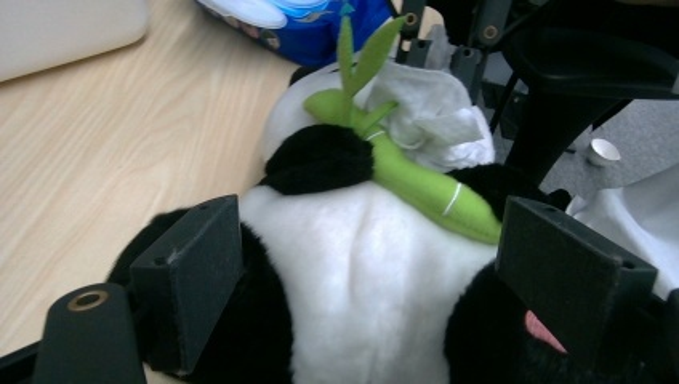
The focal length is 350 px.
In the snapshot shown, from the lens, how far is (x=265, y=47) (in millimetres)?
345

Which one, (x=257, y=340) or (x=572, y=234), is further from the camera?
(x=257, y=340)

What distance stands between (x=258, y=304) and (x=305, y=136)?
71 millimetres

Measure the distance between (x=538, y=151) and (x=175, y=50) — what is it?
446 millimetres

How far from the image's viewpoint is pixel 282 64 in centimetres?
33.6

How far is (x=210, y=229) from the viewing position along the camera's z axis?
0.08 metres

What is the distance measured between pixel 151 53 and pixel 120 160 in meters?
0.12

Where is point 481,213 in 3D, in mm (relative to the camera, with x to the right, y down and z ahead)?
(53, 8, 131)

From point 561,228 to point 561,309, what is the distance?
1.7 centimetres

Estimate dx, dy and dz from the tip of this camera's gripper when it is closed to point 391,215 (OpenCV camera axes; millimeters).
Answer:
(10, 1, 18)

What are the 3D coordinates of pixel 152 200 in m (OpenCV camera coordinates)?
(-0.126, 0.006, 0.234)

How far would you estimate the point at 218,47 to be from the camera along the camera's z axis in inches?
13.16

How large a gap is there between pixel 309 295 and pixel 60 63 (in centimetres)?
30.1

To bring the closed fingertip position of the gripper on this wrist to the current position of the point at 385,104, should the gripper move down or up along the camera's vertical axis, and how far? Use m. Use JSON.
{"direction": "up", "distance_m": 0.044}

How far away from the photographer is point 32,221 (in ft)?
0.70

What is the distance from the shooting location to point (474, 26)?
0.506 ft

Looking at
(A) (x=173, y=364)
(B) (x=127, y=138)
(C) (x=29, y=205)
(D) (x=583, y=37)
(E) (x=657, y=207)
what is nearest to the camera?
(A) (x=173, y=364)

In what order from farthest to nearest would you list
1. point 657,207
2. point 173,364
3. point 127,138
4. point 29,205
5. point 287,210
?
point 657,207 → point 127,138 → point 29,205 → point 287,210 → point 173,364

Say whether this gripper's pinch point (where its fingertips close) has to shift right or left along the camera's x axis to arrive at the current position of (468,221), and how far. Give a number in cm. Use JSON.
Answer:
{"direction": "right", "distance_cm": 3.9}

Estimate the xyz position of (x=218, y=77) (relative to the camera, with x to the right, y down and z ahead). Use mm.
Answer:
(-108, -103, 311)

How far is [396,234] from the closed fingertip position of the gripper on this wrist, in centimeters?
2.0

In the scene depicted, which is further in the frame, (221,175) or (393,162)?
(221,175)

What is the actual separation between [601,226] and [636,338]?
1.067 feet

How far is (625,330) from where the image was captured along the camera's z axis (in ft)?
0.21

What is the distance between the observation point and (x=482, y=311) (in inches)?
4.26

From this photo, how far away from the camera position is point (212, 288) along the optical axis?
7.6cm

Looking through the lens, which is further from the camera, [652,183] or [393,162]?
[652,183]
